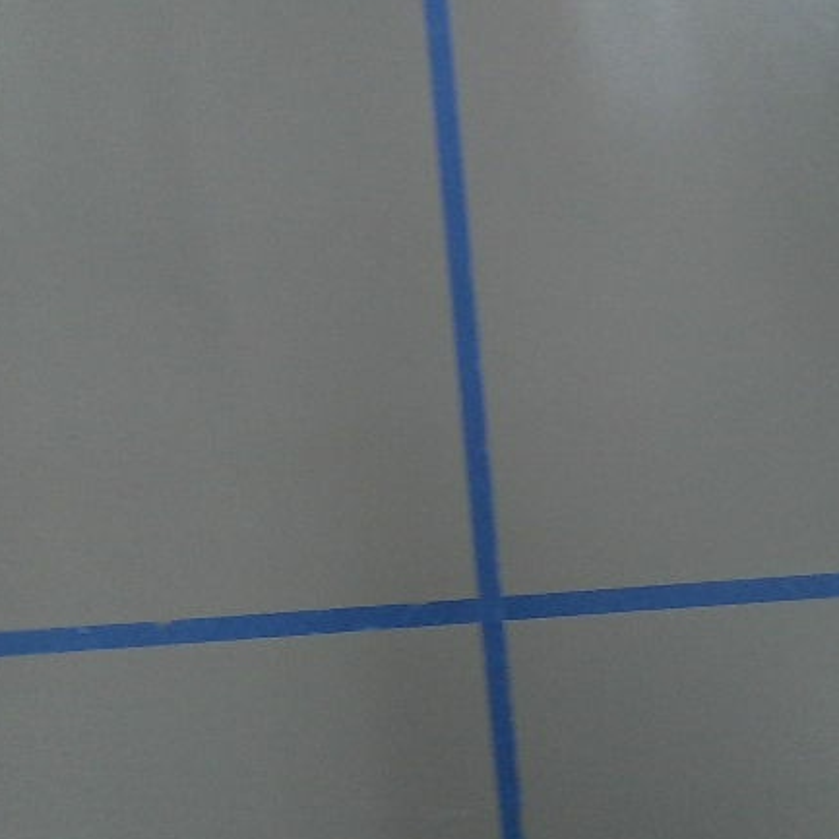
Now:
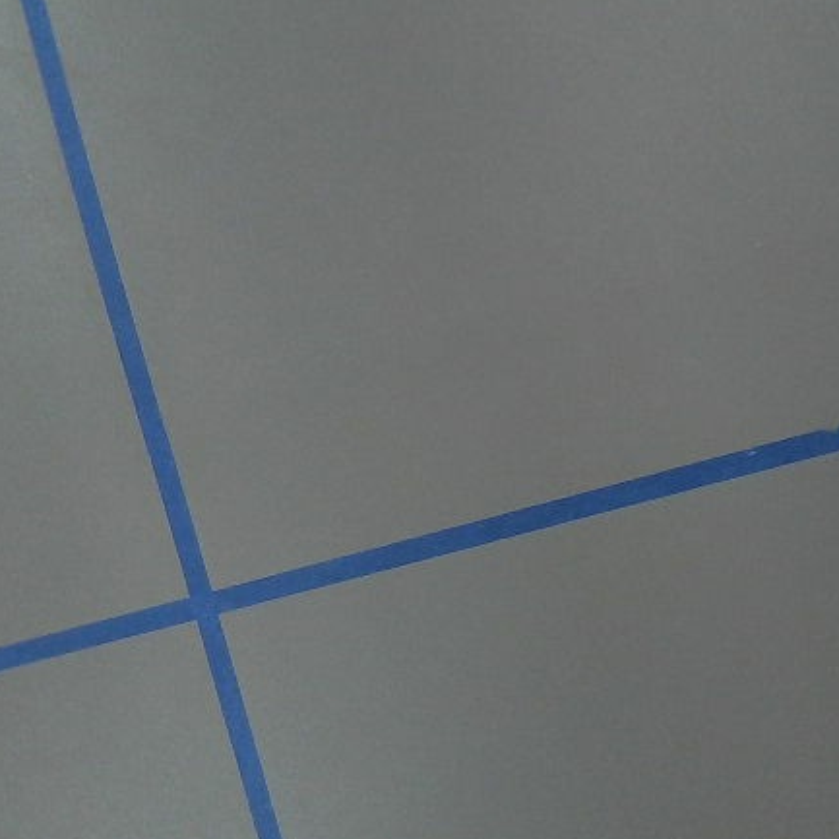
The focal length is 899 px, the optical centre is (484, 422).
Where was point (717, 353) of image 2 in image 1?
[71, 528]
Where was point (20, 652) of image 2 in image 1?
out of view
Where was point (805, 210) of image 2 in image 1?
[178, 411]
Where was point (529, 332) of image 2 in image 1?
out of view
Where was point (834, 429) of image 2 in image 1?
[166, 623]
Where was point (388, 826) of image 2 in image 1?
out of view
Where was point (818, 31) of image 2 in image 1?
[222, 249]
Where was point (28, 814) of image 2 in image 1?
out of view
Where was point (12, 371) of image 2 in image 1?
out of view
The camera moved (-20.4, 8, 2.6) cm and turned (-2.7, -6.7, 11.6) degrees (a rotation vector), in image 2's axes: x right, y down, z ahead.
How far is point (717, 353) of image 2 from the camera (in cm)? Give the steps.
Match in image 1: (71, 528)
Lens distortion: small
Corrected for the turn = (71, 528) rotated by (2.7, 6.7, -11.6) degrees = (217, 548)
Disparity in x = 217 - 717 = -500 px
Pixels from centre = 217 - 484 = -267 px
Depth = (focal length * move right - pixels from centre * move ahead) / disparity = (899 * (-20.4) - (-267) * 2.6) / (-500) = (-18339.6 - (-694.2)) / (-500) = -17645.4 / (-500) = 35.3 cm
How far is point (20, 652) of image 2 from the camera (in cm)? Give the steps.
Match in image 1: out of view, so can't triangulate
Estimated depth: about 38.9 cm
